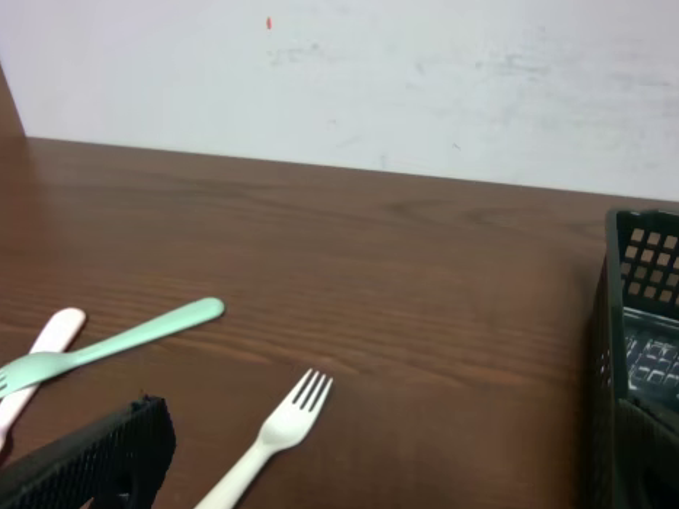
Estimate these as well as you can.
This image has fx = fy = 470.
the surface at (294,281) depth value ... 41.0 centimetres.
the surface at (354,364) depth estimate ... 32.9 centimetres.
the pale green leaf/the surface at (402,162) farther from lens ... Not in this picture.
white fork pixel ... (271,438)
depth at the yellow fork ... Yellow fork not found.
